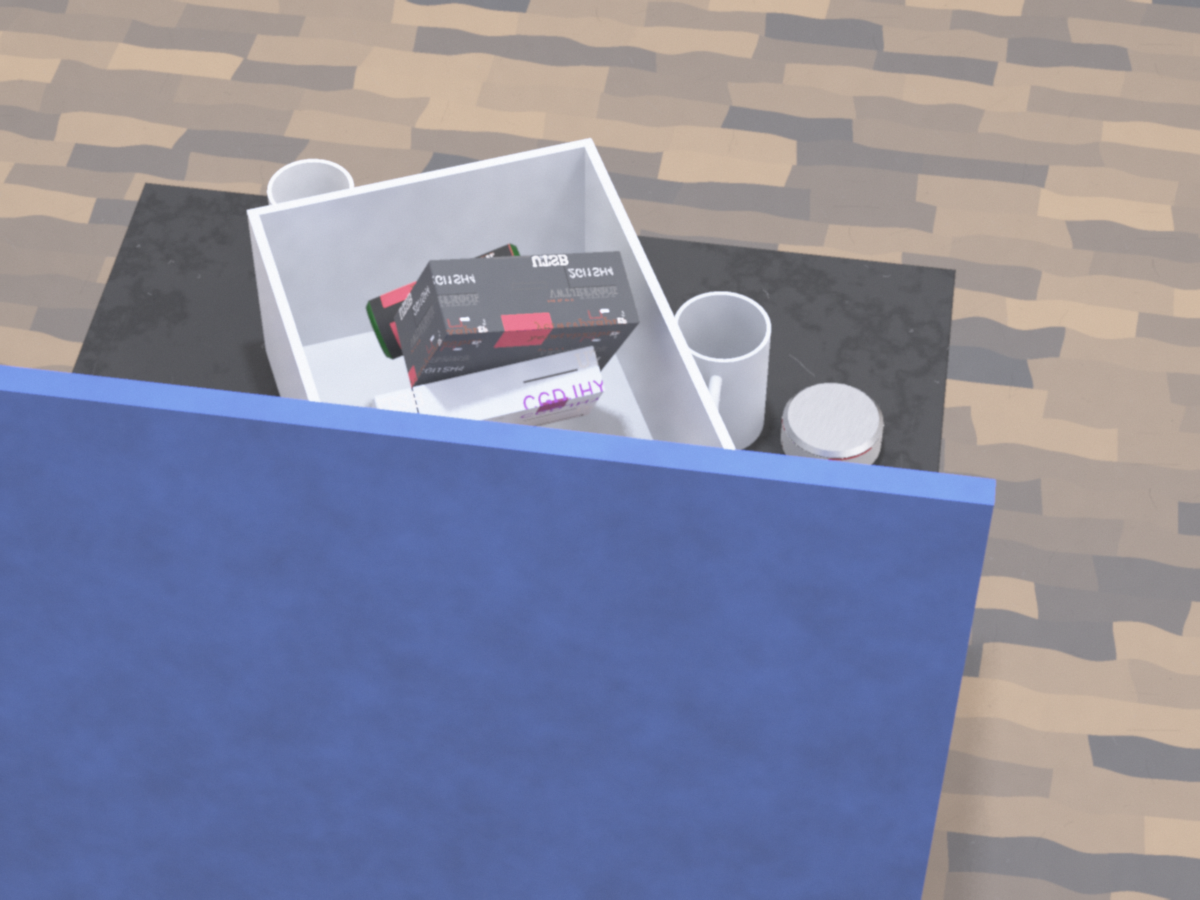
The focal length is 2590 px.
How far away does the can at pixel [832, 424] sit from the point where this was shot in meters? Roughly is fine.
Answer:
2.2 m
How far away does pixel [728, 425] sit from the point where this was shot in meters? Roughly is fine.
Answer:
2.2 m
How far away does the mug at pixel [739, 342] sit from the point where this was shot in meters? Roughly is fine.
Answer:
2.2 m
How far away does pixel [282, 198] sit from the point where this was shot in meters? Roughly is fine.
Answer:
2.3 m
How far away does the box at pixel [510, 392] sit from the point where this was shot in meters? Roughly is fine.
Answer:
2.1 m
How far away does pixel [428, 409] sit from the point where this was shot in meters? Roughly is fine.
Answer:
2.0 m
Do you think pixel [114, 850] or pixel [443, 160] is closer to the camera?
Answer:
pixel [114, 850]
Tell me the distance between the camera and pixel [519, 303]. I need it in meters. Roughly is fine.
Answer:
2.0 m
